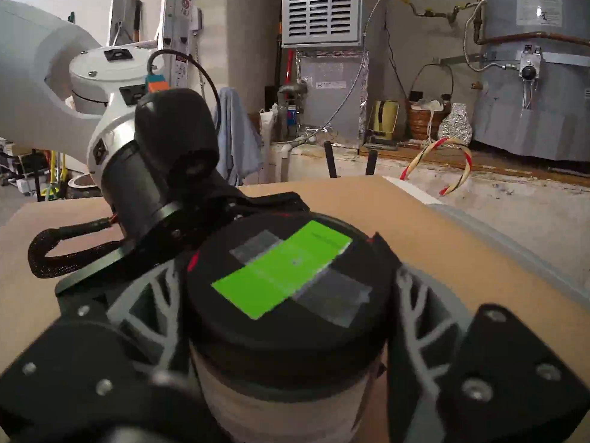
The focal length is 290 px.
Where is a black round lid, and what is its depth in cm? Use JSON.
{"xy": [320, 337], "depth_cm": 7.4}
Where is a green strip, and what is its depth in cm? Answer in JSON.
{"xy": [256, 288], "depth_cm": 8.7}
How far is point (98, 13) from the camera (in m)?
1.66
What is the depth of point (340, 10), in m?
1.12
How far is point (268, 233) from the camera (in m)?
0.11
